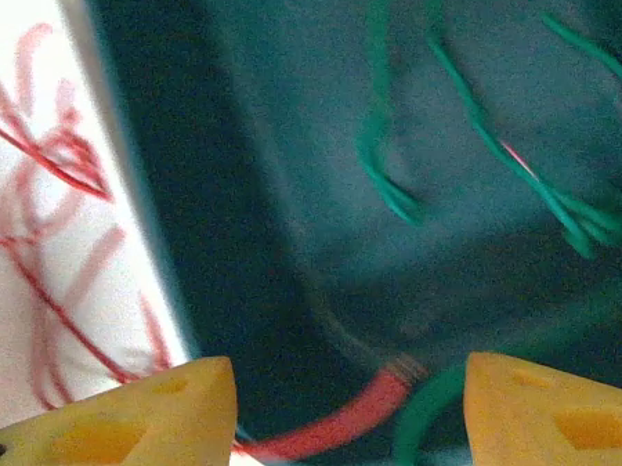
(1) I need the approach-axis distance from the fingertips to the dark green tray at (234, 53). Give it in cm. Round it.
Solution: 17
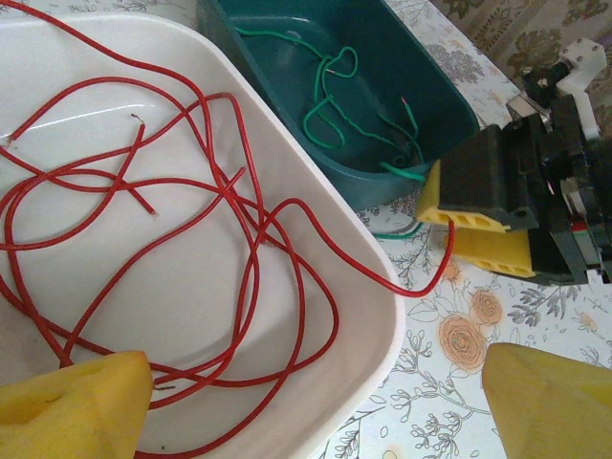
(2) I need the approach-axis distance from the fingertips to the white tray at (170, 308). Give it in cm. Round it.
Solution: 9
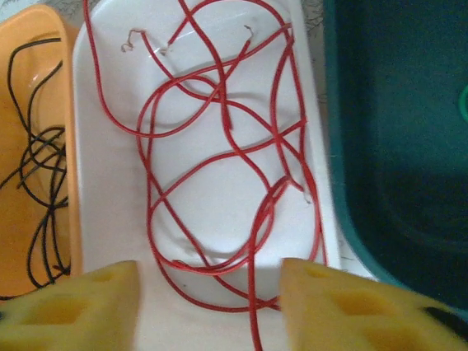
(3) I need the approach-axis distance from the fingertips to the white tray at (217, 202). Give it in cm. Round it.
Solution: 13
